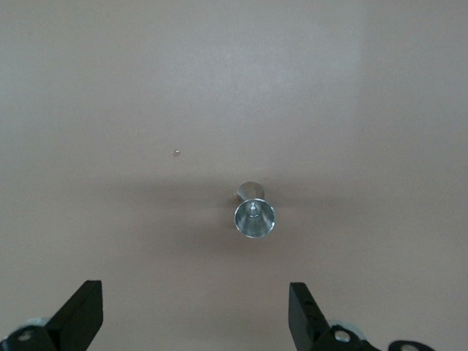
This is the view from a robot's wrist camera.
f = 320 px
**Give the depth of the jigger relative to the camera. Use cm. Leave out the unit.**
38

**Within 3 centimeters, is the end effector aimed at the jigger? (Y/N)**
N.

